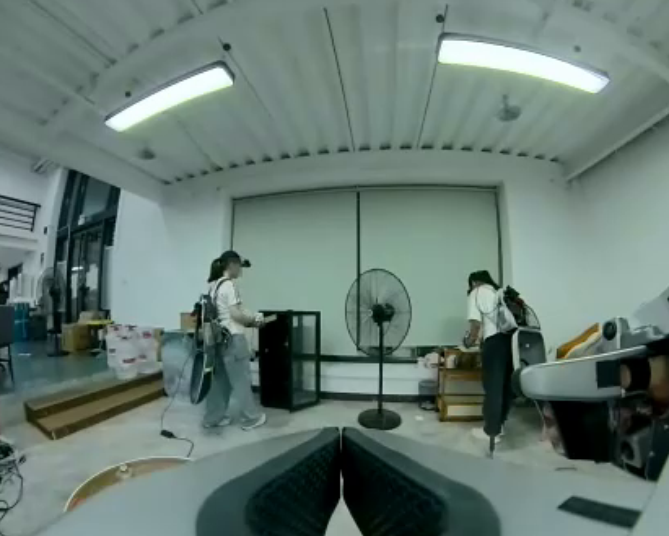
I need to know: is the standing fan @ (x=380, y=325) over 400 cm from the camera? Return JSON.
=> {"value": false}
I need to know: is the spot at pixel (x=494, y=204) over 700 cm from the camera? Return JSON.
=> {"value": false}
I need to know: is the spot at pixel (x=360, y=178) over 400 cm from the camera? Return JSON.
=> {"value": false}
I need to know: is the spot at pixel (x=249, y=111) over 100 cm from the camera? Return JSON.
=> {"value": true}
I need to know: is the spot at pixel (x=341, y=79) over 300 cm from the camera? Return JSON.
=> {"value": false}
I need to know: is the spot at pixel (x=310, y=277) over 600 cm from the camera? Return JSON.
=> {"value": false}
